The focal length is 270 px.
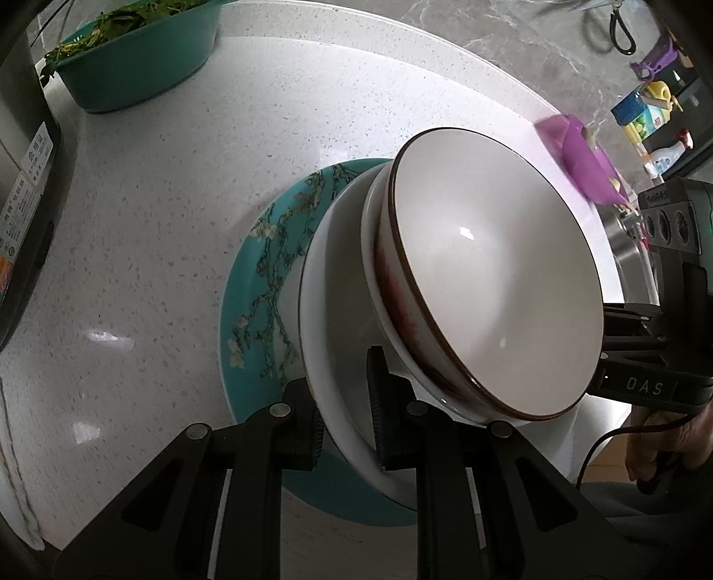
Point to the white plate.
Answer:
(330, 321)

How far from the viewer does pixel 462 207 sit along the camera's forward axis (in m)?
0.13

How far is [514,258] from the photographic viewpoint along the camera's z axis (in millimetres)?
137

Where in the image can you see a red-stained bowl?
(388, 286)

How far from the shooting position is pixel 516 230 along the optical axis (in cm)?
13.8

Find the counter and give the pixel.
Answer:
(147, 210)

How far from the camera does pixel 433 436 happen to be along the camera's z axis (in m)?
0.06

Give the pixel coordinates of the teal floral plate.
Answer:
(263, 286)

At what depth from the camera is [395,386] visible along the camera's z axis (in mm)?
84

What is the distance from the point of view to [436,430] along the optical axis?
0.06 metres

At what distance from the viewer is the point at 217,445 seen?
6.1 cm

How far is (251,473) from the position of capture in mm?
48
